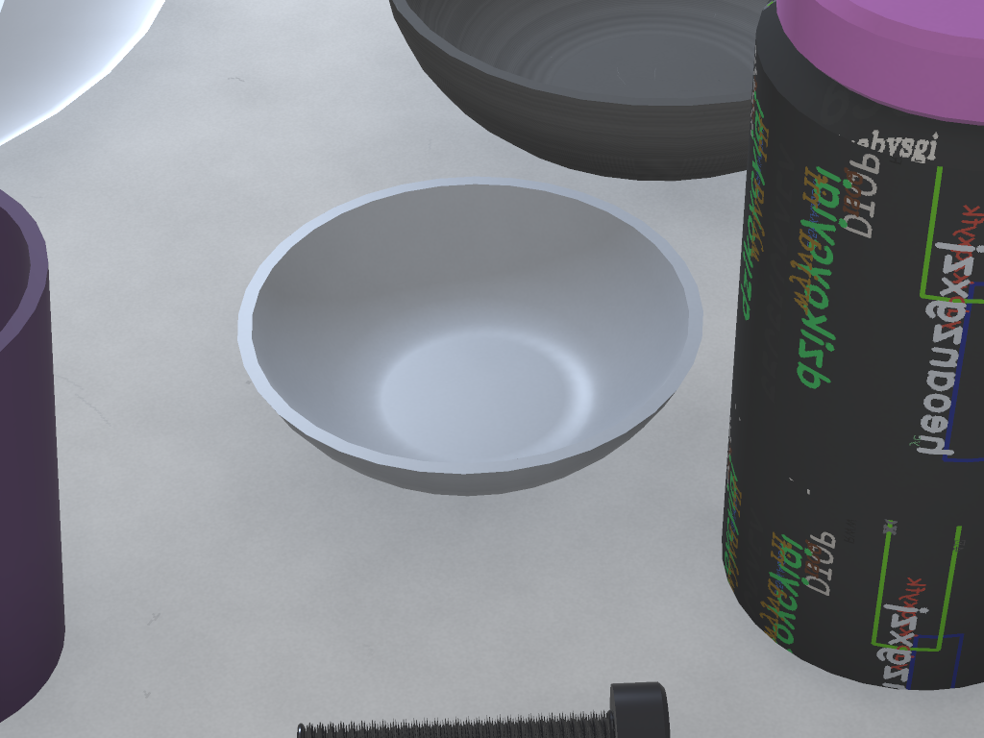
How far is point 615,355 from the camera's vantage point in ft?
1.548

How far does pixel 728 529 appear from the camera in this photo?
416 millimetres

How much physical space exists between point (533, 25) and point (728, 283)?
112 mm

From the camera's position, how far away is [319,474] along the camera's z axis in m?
0.457

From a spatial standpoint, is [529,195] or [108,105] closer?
[529,195]

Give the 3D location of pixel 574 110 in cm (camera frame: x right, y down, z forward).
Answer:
(1.9, -5.8, 48.5)

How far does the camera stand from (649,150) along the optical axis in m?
0.492

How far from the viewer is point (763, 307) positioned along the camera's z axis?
1.211 ft

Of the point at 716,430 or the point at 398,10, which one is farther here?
the point at 398,10

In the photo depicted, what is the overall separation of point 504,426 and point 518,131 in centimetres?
7.9

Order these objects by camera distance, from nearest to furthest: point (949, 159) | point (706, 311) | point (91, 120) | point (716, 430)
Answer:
point (949, 159), point (716, 430), point (706, 311), point (91, 120)

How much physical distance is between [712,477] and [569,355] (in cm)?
4.6

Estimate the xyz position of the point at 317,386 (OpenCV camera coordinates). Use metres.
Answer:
(-0.038, 0.004, 0.464)

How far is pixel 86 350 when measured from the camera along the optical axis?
49.0 centimetres

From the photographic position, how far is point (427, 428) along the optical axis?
0.461 metres

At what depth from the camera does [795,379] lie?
1.208 ft

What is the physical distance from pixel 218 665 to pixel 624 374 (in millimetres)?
111

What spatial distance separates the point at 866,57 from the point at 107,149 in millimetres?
275

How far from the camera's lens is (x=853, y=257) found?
34.3 cm

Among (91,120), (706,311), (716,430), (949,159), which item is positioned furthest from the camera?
(91,120)

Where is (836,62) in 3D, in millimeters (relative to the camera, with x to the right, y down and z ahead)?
(53, -47, 329)

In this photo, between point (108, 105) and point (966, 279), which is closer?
point (966, 279)

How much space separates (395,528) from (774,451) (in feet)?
0.313
